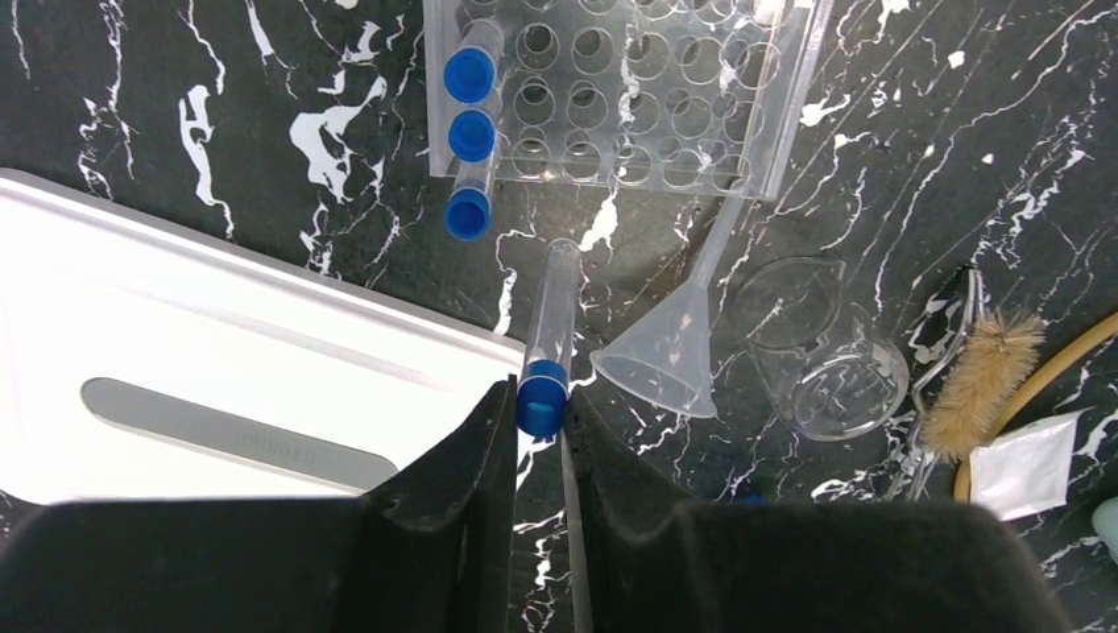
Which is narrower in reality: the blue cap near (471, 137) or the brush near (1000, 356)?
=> The blue cap
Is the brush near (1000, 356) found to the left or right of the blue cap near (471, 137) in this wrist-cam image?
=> Right
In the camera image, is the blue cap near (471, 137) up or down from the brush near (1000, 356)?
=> Up
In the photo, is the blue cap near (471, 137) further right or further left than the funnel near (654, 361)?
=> Left
